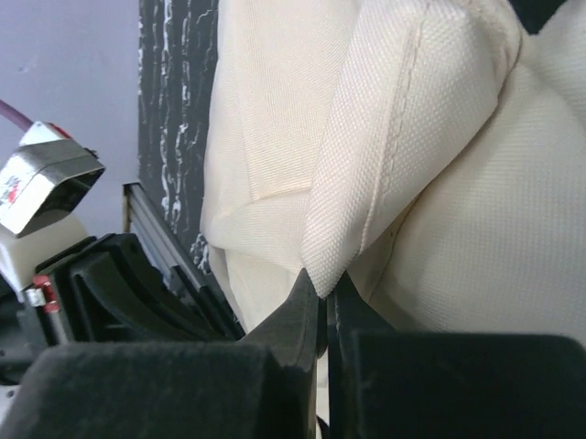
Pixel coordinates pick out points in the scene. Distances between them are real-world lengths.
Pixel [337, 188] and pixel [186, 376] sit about 3.4 in from each other.
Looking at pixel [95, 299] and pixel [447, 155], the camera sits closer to pixel [447, 155].
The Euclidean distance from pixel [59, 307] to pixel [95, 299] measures 0.7 in.
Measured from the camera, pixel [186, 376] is 1.3 in away.
